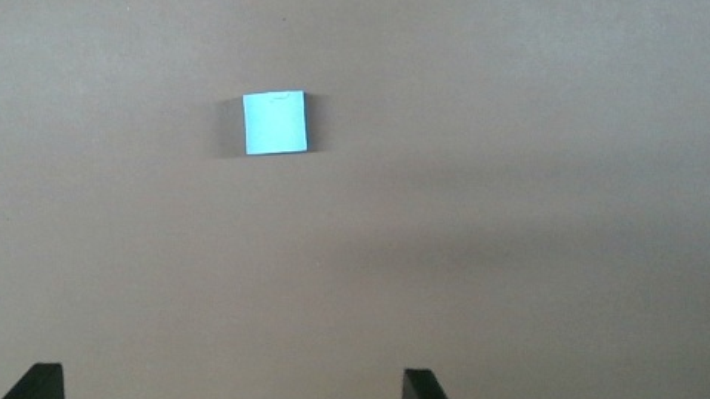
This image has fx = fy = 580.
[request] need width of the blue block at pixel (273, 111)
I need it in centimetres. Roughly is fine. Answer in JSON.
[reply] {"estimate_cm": 6}
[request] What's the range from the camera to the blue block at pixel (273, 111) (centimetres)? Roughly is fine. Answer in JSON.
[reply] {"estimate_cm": 58}
